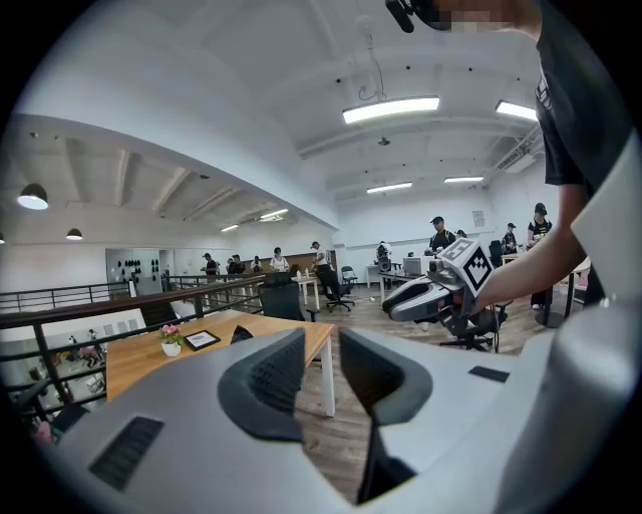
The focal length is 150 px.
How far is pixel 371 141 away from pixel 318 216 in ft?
6.669

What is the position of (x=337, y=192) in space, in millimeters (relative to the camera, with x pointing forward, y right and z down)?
(4830, 504, -2117)

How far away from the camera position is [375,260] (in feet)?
16.209

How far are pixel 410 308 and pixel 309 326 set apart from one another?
2.528 ft

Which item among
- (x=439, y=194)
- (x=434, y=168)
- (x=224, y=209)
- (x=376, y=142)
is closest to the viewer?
(x=376, y=142)

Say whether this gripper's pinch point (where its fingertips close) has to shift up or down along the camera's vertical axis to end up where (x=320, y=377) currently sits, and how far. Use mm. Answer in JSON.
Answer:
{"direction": "down", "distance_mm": 1164}

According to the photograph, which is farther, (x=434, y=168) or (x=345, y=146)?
(x=434, y=168)

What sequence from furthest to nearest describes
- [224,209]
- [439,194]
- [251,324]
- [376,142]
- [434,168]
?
[224,209], [439,194], [434,168], [376,142], [251,324]

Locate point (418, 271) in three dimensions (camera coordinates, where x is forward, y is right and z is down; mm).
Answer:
(2075, 1465, 245)

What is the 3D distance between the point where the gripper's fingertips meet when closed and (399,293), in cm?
22.0

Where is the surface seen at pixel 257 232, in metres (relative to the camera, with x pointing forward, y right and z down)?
(5.814, -2.635, -0.935)

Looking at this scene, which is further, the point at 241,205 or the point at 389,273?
the point at 241,205

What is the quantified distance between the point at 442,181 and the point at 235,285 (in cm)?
603.1

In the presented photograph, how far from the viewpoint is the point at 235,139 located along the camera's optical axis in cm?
142.0

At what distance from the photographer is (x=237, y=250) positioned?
5.986m

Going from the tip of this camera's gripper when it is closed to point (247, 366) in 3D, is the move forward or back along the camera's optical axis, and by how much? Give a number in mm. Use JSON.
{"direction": "back", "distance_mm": 50}

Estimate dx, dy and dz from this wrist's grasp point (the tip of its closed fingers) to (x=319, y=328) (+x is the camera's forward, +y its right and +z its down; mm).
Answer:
(712, -25, 370)

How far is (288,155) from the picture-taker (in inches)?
100.43

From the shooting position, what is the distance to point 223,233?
19.134 ft

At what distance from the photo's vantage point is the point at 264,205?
4.966 metres

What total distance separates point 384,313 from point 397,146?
3.648m

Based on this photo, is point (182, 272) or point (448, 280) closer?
point (448, 280)

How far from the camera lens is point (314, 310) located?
1503 mm

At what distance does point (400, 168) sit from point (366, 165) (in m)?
1.061

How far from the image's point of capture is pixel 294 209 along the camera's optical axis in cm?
282.8

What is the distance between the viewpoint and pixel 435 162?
10.563 ft

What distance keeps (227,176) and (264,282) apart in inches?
51.34
